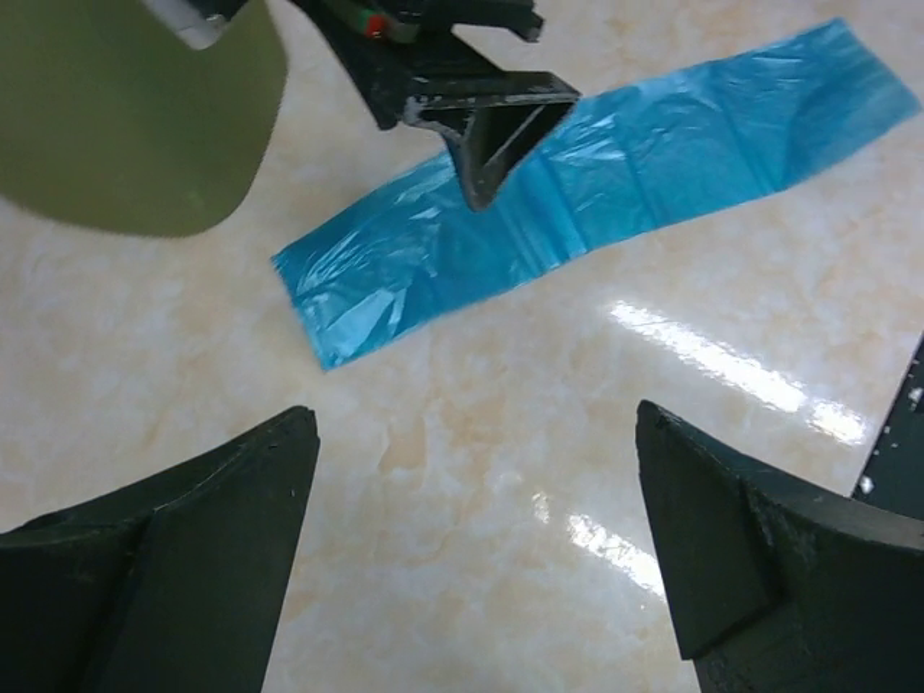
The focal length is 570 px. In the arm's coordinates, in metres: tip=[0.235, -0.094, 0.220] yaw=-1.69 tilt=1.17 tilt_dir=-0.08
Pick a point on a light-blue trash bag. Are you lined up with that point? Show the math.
Light-blue trash bag: pixel (708, 137)
Spot straight below the gripper: (512, 476)
Gap right in the image ≈ 0.145 m
Gap up in the image ≈ 0.231 m
Image right, in the arm's axes = (cos(yaw), sin(yaw)) = (cos(-1.69), sin(-1.69)) = (-0.119, -0.993)
Image up, in the arm's axes = (-sin(yaw), cos(yaw)) = (0.993, -0.119)
Move = gap right · image right + gap up · image up = 0.145 · (-0.119, -0.993) + 0.231 · (0.993, -0.119) = (0.212, -0.171) m
Target = tip + move = (0.235, -0.094) + (0.212, -0.171) = (0.447, -0.265) m
Length of the move = √(0.212² + (-0.171)²) = 0.272 m
Lined up (within 0.02 m)? 0.272 ≥ 0.02, so no
